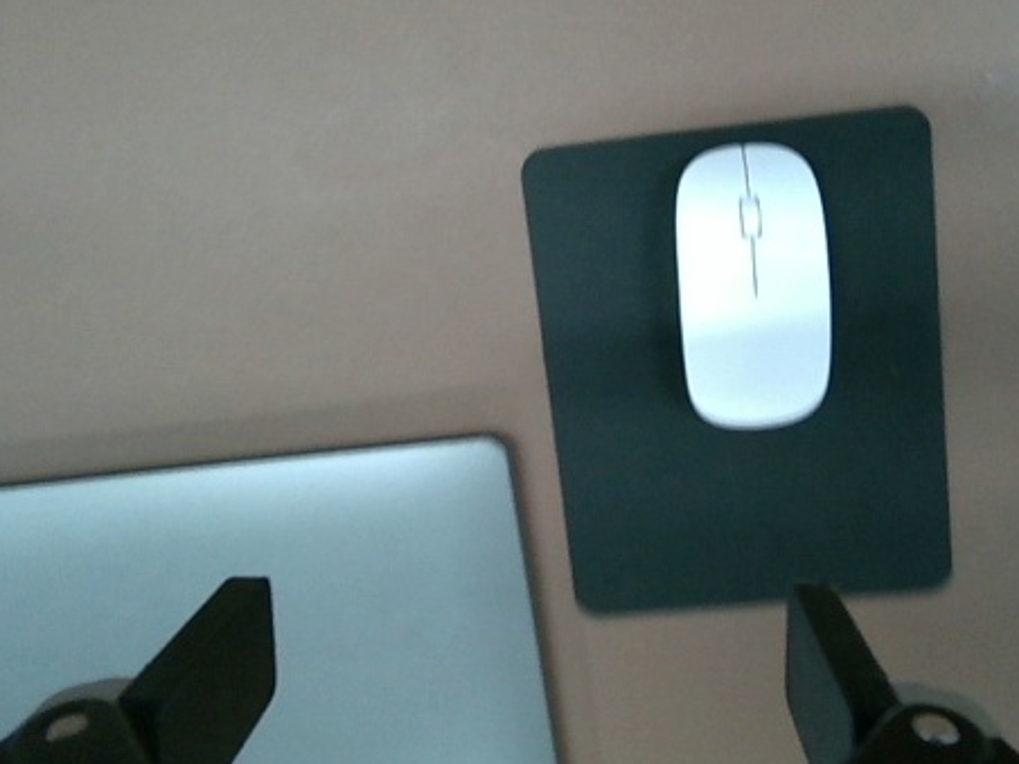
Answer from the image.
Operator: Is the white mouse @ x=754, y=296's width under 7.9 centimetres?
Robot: Yes
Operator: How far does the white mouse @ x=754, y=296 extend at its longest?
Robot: The estimated length of the white mouse @ x=754, y=296 is 11.3 centimetres.
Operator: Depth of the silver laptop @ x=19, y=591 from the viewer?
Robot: The silver laptop @ x=19, y=591 has a depth from the camera of 39.5 centimetres.
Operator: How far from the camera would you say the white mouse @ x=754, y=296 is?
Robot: From the viewpoint of this photo, the white mouse @ x=754, y=296 is 34.1 centimetres away.
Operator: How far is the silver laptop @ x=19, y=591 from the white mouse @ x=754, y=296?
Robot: The estimated distance from the white mouse @ x=754, y=296 to the silver laptop @ x=19, y=591 is 35.5 centimetres.
